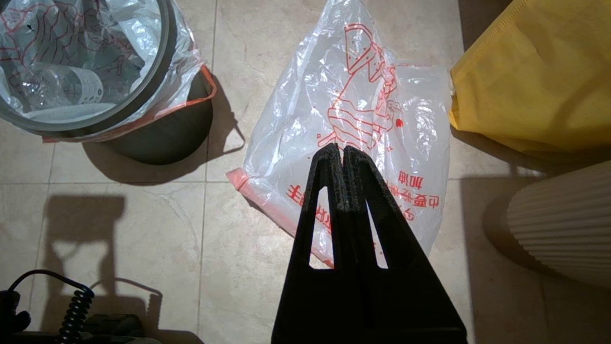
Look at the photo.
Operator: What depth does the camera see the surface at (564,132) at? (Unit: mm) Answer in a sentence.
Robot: The camera is separated from the surface at (564,132) by 507 millimeters.
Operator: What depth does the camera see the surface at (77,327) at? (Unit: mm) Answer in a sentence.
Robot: The camera is separated from the surface at (77,327) by 392 millimeters.
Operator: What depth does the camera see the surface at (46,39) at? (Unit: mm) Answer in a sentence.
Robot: The camera is separated from the surface at (46,39) by 515 millimeters.
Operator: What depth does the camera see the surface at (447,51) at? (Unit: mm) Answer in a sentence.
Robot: The camera is separated from the surface at (447,51) by 713 millimeters.
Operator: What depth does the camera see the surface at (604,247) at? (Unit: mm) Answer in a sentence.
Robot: The camera is separated from the surface at (604,247) by 390 millimeters.
